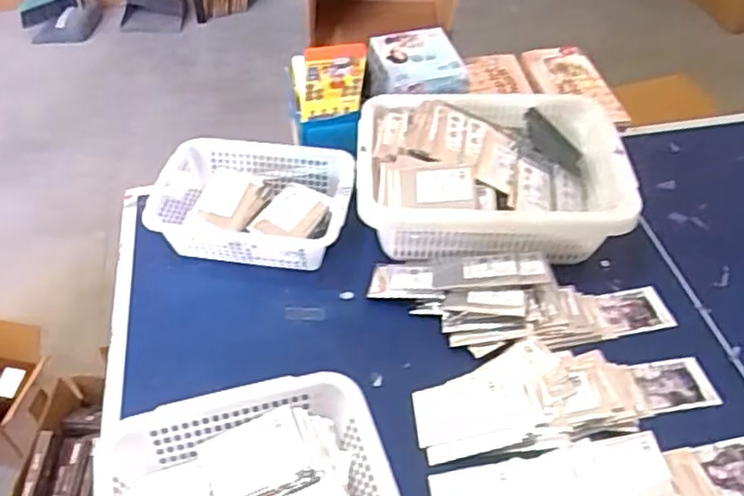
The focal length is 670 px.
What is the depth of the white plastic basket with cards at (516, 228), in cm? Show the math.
Opposite edges: (356, 182), (639, 182)
Real size ≈ 39.7 cm
Size in the image = 639 - 356 = 283 px
Distance = focal length · real size / size in the image = 670 · 39.7 / 283 = 94.0 cm
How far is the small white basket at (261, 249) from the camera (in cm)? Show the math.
Opposite edges: (148, 194), (347, 213)
Real size ≈ 28.4 cm
Size in the image = √((347 - 148)² + (213 - 194)²) = 200 px
Distance = focal length · real size / size in the image = 670 · 28.4 / 200 = 95.1 cm
